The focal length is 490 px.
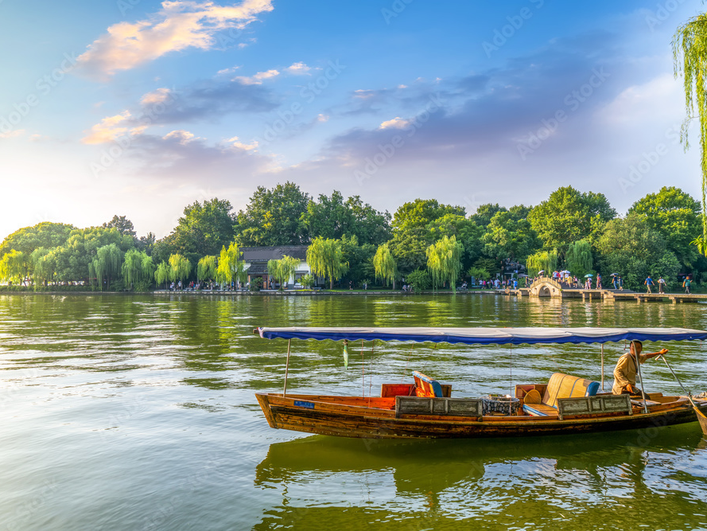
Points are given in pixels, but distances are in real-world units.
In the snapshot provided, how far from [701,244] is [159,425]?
11.9 meters

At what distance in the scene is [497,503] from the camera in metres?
7.73

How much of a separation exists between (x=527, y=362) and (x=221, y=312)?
1082 inches

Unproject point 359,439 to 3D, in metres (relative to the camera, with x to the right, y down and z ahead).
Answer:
(0.12, 3.66, 10.25)

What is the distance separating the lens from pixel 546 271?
212 feet

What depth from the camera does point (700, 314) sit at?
3405 centimetres

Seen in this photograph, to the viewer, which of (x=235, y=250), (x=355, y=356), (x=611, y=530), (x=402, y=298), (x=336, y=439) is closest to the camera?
(x=611, y=530)

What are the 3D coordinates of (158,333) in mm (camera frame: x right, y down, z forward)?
(-10853, 3770, 26893)

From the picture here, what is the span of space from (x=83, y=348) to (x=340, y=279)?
5314 centimetres

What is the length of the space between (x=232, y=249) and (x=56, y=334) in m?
43.3

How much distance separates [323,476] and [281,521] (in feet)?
5.27

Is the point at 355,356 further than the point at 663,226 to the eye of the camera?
No

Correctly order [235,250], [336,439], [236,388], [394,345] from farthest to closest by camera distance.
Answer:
1. [235,250]
2. [394,345]
3. [236,388]
4. [336,439]

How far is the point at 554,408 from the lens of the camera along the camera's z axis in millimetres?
10608

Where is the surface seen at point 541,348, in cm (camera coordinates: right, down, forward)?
(884, 388, 2297)

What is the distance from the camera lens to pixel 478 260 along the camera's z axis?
72.8 meters

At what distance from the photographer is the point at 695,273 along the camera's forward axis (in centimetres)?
6574

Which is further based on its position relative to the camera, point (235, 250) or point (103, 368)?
point (235, 250)

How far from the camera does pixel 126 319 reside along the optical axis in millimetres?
34410

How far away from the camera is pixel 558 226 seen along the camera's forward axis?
7059 centimetres

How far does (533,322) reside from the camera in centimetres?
2944

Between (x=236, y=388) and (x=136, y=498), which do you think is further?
(x=236, y=388)

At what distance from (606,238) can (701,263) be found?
1577 cm
